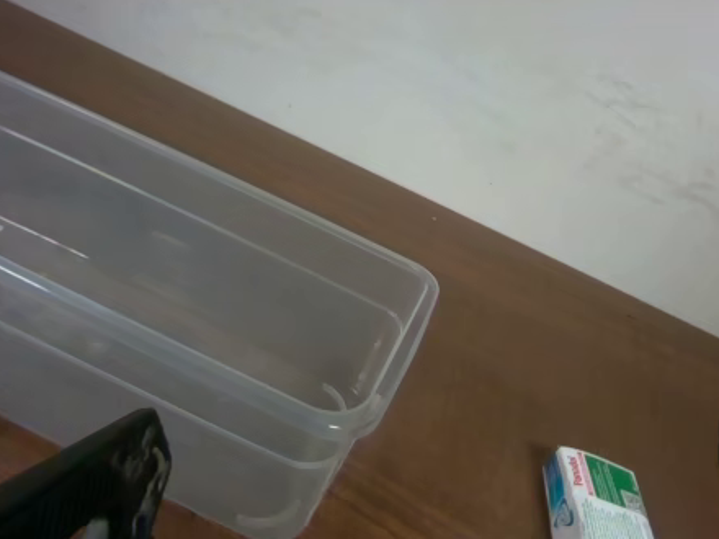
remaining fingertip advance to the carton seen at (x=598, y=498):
13.6 centimetres
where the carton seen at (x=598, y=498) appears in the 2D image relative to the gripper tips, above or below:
below
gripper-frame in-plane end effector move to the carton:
9.8 centimetres right; 18.0 centimetres down
